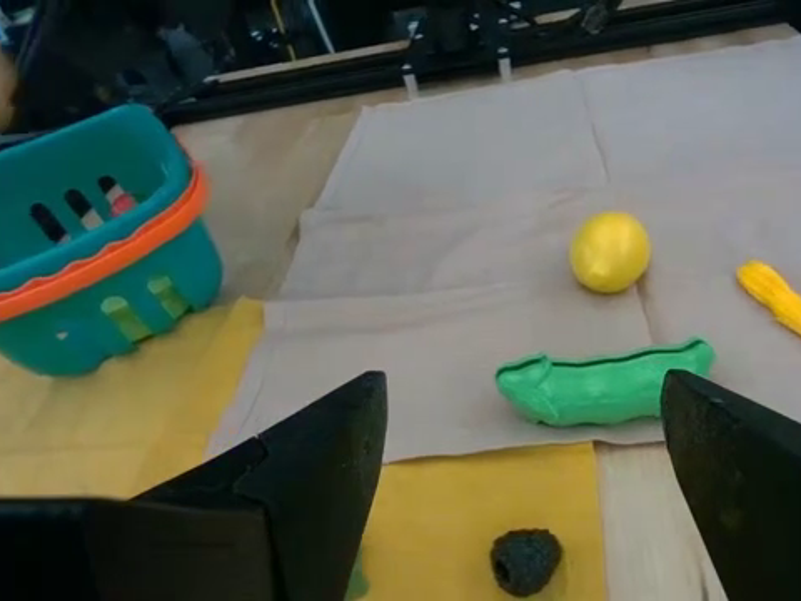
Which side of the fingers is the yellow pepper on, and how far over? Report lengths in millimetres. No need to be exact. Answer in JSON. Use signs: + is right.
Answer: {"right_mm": 140}
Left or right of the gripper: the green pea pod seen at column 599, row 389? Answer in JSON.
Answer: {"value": "right"}
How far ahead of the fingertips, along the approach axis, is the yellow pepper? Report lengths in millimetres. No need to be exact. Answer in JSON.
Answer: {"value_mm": 176}
